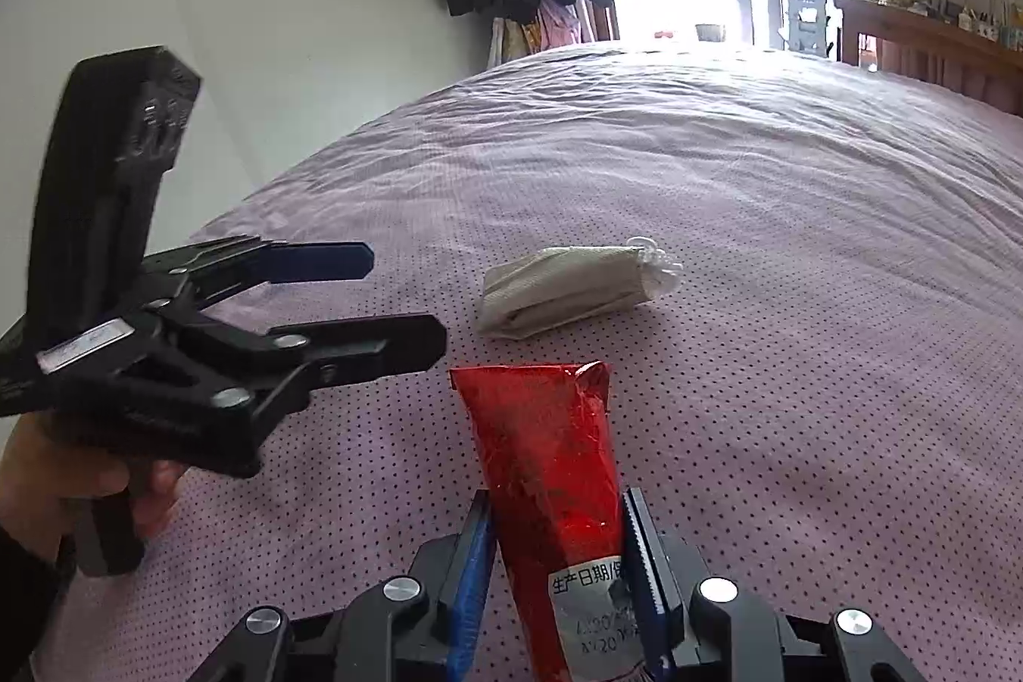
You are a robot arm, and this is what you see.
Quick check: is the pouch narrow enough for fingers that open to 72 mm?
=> Yep
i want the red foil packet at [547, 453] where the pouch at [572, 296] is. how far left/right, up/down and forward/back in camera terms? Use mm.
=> 9 mm right / 54 mm up / 88 mm forward
